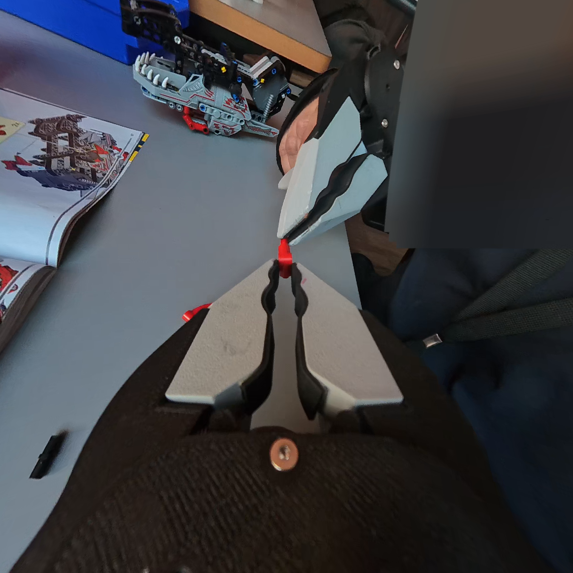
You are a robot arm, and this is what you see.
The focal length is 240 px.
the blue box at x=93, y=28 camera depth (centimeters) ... 30
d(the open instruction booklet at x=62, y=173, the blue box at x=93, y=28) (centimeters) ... 27
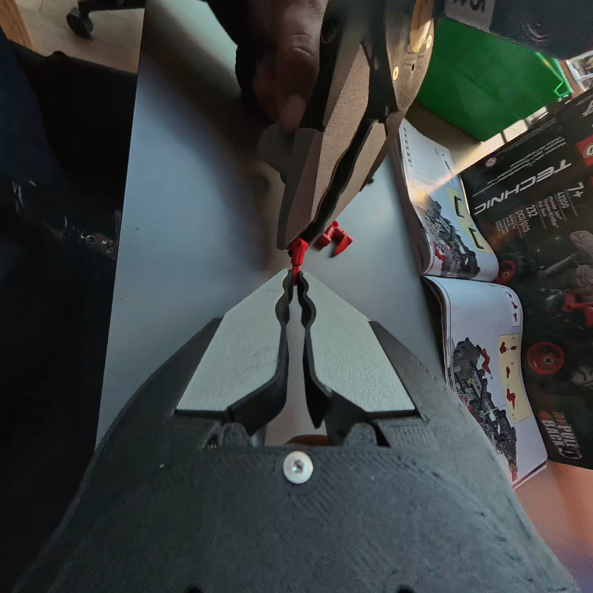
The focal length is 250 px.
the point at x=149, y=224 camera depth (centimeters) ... 14
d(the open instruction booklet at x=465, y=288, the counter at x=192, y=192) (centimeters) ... 25
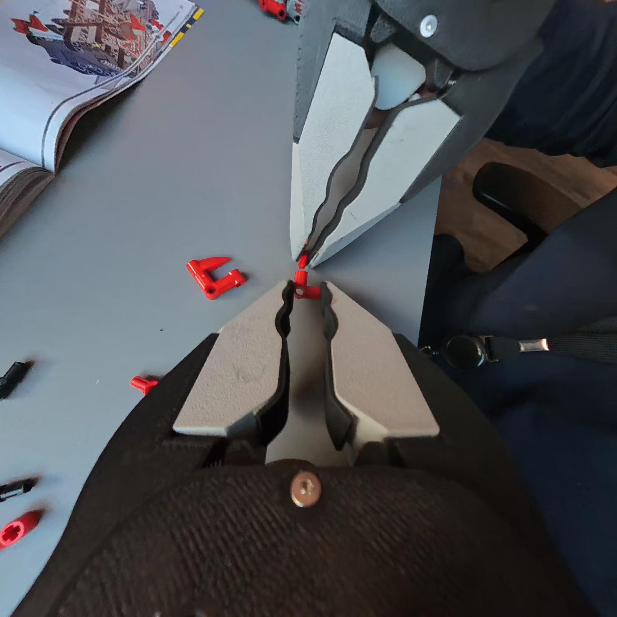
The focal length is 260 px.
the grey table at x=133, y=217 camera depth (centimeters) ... 15
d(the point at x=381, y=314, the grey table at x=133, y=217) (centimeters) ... 16
